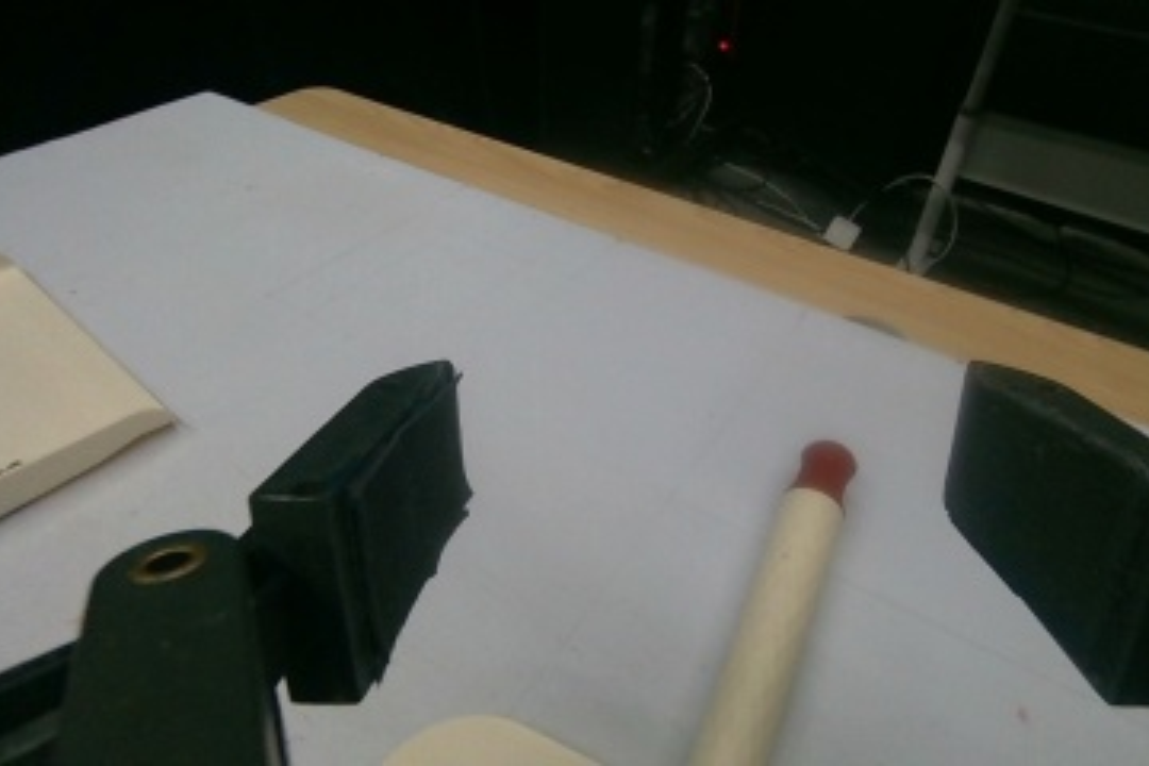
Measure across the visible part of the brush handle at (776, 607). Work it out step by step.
Actual size ≈ 2.0 cm
Endpoints: (747, 598), (808, 618)
Size in the image = √((808 - 747)² + (618 - 598)²) = 64 px
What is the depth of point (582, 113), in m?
1.578
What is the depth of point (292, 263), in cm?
38.1
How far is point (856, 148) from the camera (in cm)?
164.6
